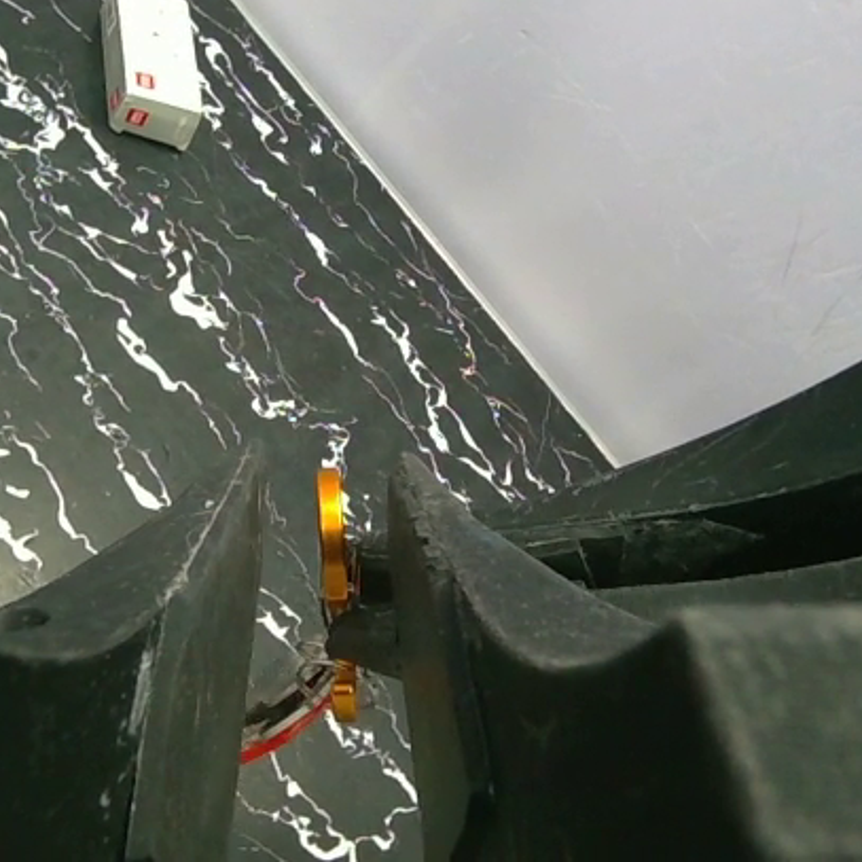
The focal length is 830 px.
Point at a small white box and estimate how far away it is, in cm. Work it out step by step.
Location: (151, 73)
Edge pixels: (104, 66), (195, 60)
Span in the image = sqrt((195 - 104)^2 + (66 - 60)^2) = 91 px
Actual span: about 6.1 cm
Depth = focal length * actual span / span in the image = 830 * 6.1 / 91 = 55.6 cm
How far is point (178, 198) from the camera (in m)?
0.55
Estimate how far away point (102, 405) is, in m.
0.45
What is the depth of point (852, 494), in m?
0.14
